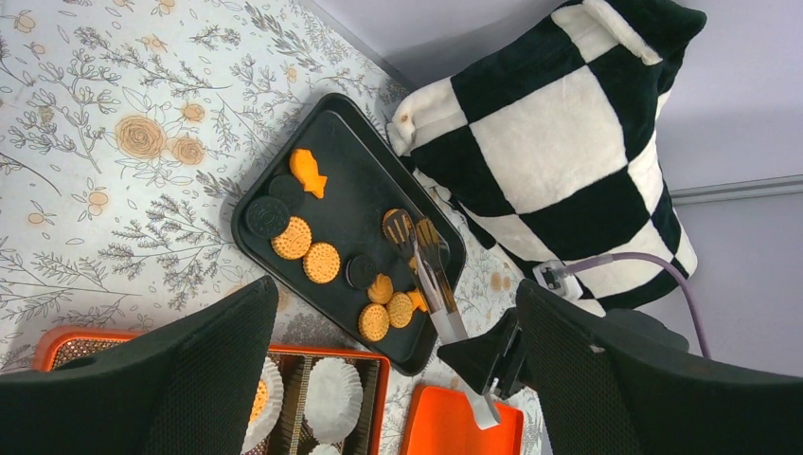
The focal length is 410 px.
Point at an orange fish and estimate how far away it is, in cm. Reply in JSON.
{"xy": [302, 161], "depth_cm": 46.4}
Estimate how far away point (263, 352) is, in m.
0.133
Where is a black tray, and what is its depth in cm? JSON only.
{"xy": [372, 187], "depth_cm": 56.1}
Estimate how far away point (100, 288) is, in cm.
33.3
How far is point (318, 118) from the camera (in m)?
0.504
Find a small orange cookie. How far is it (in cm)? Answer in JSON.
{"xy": [322, 258], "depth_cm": 48.0}
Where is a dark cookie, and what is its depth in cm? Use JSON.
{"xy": [266, 212], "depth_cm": 42.4}
